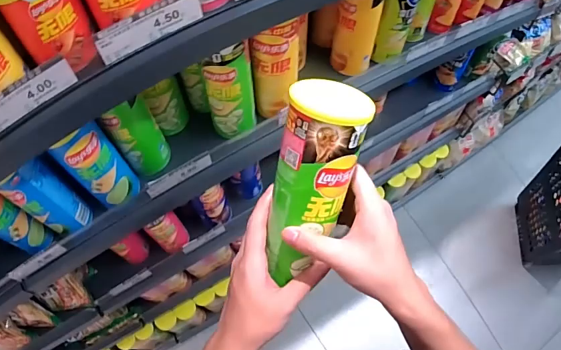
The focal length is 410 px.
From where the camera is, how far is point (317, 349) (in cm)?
141.3

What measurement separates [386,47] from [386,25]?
0.214 ft

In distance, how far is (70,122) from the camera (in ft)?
1.23

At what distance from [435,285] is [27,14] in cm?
167.4

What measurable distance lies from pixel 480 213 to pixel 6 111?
1751 mm

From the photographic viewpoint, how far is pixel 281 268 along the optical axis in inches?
15.95

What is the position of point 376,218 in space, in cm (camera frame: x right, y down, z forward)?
(8.5, 3.8, 35.7)

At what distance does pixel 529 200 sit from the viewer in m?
1.49

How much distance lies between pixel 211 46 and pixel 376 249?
10.38 inches

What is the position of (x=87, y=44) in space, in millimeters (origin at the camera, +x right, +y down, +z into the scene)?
(-173, -121, 329)

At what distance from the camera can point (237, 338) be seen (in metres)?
0.38

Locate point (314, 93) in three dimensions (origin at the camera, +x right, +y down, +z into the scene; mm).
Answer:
(27, -65, 323)

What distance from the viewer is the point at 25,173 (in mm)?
394

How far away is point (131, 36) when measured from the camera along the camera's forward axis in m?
0.34

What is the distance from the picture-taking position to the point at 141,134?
1.723 ft

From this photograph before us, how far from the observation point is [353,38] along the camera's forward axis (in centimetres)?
60.6
